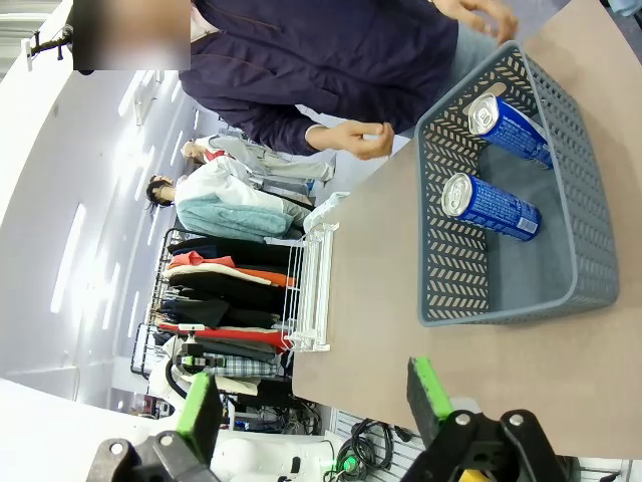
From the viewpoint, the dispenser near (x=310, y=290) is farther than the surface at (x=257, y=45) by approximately 0.58 m.
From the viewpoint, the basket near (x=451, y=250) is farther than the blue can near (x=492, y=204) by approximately 0.09 m.
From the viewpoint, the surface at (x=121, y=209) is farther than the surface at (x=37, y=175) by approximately 1.50 m.
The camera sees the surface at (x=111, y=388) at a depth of 3.72 m.
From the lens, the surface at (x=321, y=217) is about 1.30 m away.
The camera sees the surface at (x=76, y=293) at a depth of 2.92 m.
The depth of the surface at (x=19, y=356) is 2.08 m.
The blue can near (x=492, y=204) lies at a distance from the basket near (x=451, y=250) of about 0.11 m.
